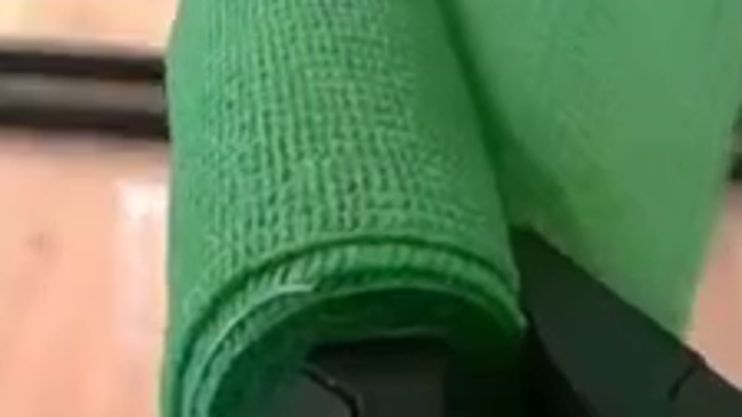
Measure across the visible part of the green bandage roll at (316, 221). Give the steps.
Physical size ≈ 3.0 cm
Endpoints: (170, 219), (504, 225)
Size in the image = sqrt((504 - 170)^2 + (225 - 219)^2) = 334 px
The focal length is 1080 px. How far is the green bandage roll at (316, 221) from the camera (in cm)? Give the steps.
Distance = focal length * physical size / size in the image = 1080 * 3.0 / 334 = 9.7 cm
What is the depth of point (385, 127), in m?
0.098
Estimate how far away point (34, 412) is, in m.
0.590
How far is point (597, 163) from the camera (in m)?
0.120
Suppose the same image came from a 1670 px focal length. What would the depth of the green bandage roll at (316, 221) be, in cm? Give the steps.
Distance = focal length * physical size / size in the image = 1670 * 3.0 / 334 = 15.0 cm
